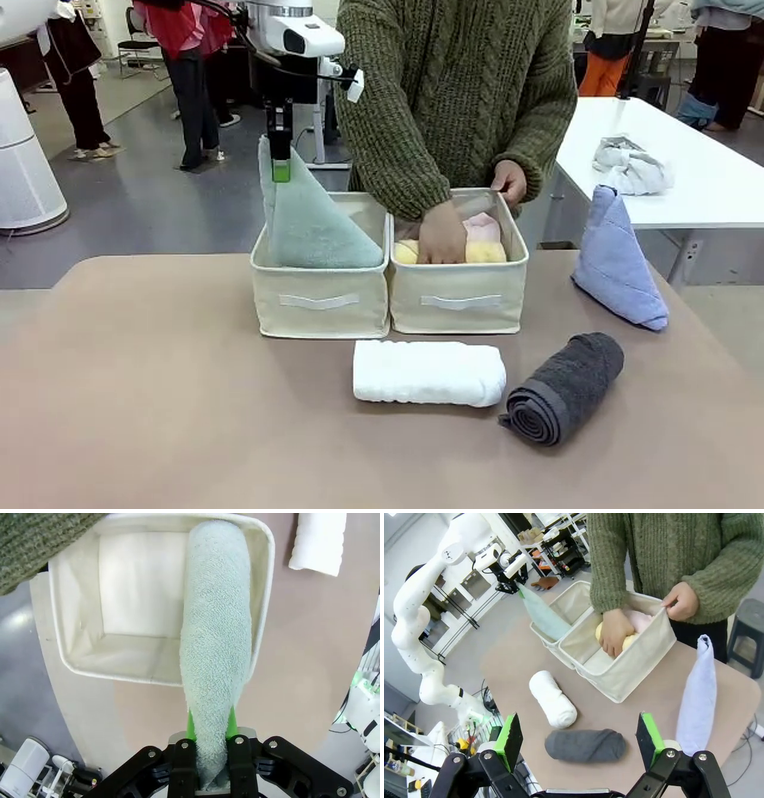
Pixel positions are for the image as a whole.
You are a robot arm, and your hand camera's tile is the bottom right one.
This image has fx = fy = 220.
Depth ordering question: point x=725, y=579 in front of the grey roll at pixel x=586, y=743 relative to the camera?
Yes.
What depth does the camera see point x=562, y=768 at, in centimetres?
I'd say 55.5 cm.
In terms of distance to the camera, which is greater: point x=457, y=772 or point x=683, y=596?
Point x=683, y=596.
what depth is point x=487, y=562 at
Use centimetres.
Depth: 51.1 cm.
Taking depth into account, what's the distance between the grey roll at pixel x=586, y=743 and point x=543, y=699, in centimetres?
That's roughly 21.2 cm.
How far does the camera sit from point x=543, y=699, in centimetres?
64.5 cm from the camera.
